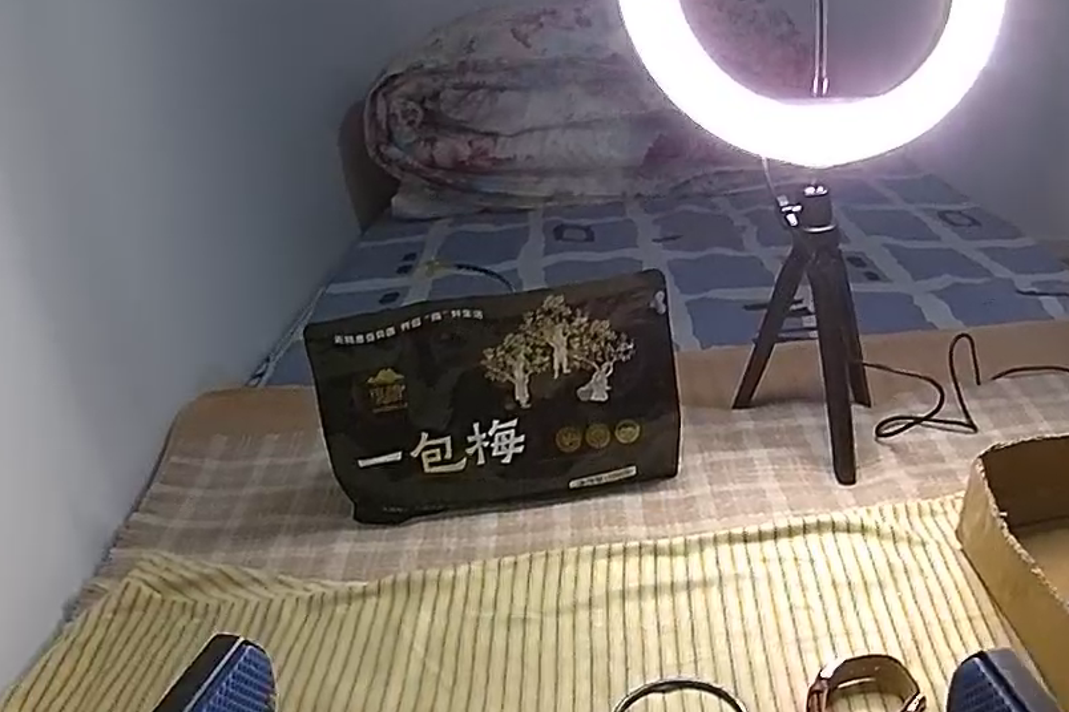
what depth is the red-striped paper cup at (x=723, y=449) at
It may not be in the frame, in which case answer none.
none
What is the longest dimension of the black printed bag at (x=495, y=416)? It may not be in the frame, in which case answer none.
24 cm.
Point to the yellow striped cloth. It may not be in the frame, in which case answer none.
(x=362, y=642)
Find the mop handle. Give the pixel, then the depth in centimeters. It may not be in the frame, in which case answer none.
none
